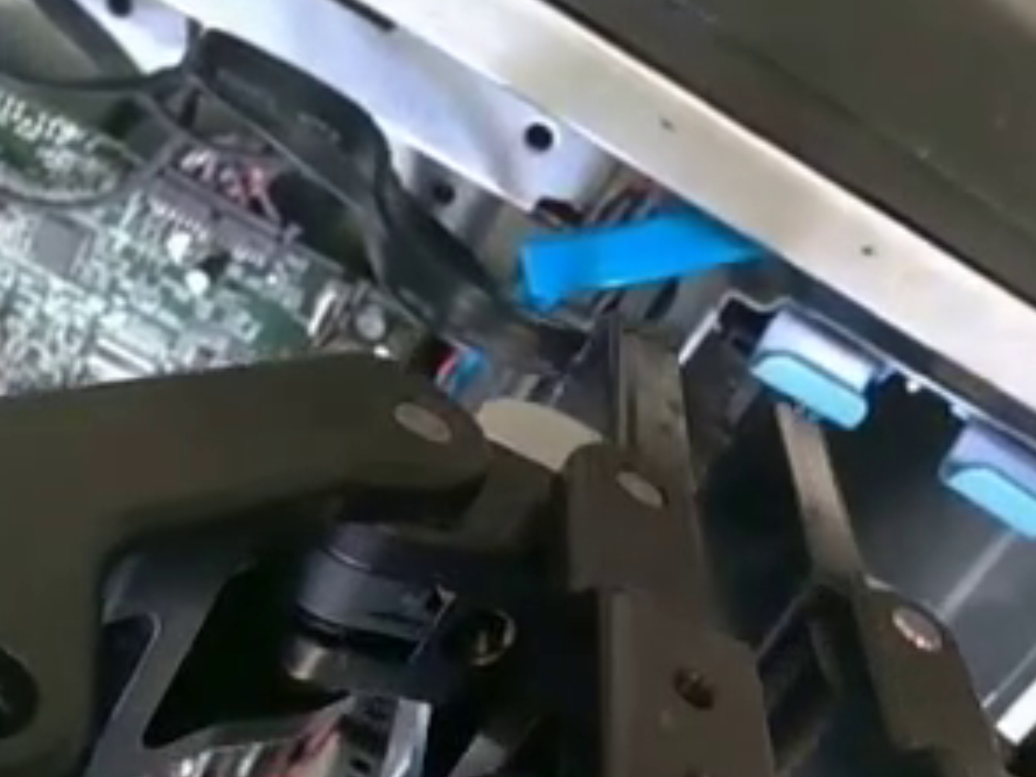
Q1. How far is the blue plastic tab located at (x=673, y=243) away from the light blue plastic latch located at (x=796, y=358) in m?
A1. 0.023 m

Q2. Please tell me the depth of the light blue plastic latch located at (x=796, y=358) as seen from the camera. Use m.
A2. 0.182 m

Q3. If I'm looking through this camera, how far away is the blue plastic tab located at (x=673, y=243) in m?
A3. 0.173 m

